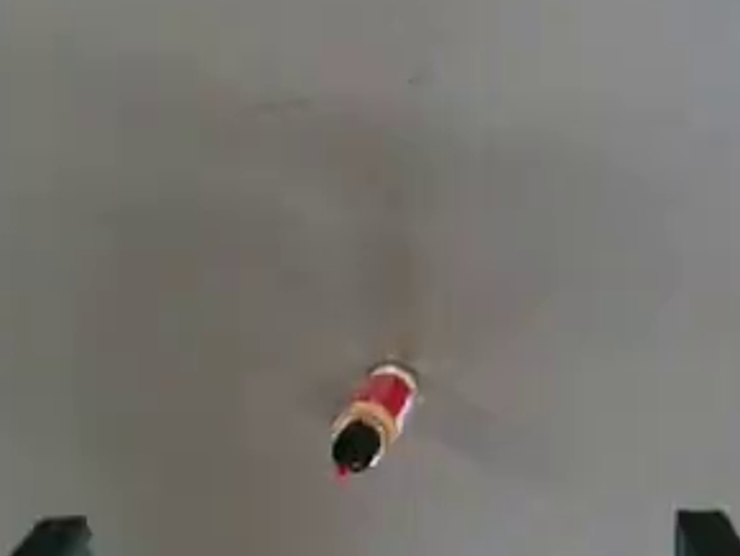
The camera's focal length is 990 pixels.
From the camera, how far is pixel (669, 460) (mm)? I'd estimate 586 millimeters.
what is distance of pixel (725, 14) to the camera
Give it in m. About 0.524 meters from the camera.
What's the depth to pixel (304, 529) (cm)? Its depth is about 64.8 centimeters.
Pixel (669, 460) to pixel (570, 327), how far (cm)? They're about 9.8 centimeters apart.
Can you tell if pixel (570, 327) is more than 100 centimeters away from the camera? No.
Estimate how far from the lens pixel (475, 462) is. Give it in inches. It's roughly 24.2 inches from the lens.
